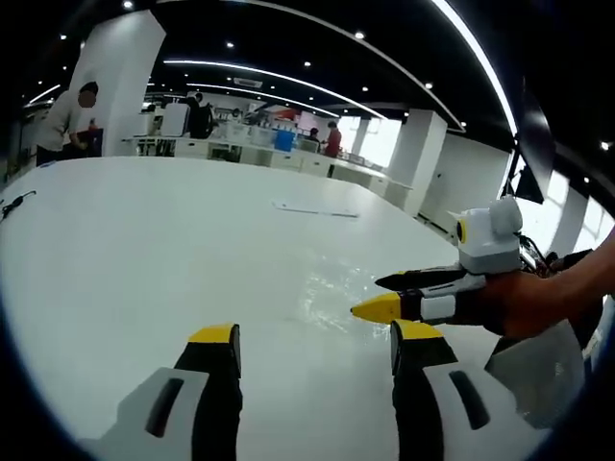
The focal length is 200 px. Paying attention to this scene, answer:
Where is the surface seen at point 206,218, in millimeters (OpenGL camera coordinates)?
(-229, 27, -397)

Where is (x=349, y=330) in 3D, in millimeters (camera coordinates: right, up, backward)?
(48, -130, -240)

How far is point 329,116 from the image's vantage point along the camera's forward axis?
5.798m

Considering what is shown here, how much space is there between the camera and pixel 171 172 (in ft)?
2.025

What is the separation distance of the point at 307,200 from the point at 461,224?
0.561 m

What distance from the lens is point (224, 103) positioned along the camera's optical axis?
515.2 cm

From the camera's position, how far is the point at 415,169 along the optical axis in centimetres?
374.5

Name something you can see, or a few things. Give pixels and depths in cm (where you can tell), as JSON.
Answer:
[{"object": "big white table", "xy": [144, 250], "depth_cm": 24.5}, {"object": "light shirt", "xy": [64, 119]}, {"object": "dark cable", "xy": [14, 203]}, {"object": "blue bin", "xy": [284, 140], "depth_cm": 238.2}, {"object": "flat thin white strip", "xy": [316, 210], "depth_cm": 62.7}, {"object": "white square pillar", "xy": [115, 77]}]

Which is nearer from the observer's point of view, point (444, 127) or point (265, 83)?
point (444, 127)

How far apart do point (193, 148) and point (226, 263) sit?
2.067m

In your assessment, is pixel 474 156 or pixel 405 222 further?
pixel 474 156

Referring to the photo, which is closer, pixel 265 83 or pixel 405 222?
pixel 405 222

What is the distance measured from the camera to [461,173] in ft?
12.126

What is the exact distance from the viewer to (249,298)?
24.7cm

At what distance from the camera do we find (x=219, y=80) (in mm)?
4315

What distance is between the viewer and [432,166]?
383.1 cm

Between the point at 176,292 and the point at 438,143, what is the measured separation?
4.998 meters

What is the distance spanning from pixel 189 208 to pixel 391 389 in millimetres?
505
